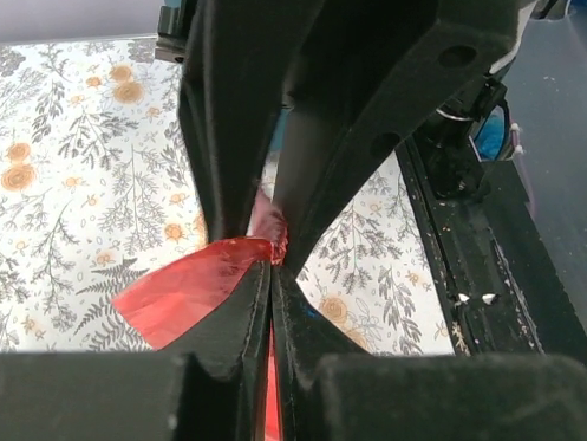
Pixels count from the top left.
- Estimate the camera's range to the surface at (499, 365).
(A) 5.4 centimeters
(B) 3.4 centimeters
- (B)
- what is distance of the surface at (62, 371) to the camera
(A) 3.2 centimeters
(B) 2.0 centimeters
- (A)
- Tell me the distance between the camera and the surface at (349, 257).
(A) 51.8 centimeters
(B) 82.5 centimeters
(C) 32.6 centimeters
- (A)
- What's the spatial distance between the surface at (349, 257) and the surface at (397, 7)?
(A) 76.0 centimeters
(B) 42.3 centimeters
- (B)
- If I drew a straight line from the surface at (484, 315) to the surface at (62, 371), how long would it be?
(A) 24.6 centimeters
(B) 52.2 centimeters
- (B)
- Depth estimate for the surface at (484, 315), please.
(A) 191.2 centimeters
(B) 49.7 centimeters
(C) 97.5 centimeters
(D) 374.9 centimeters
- (B)
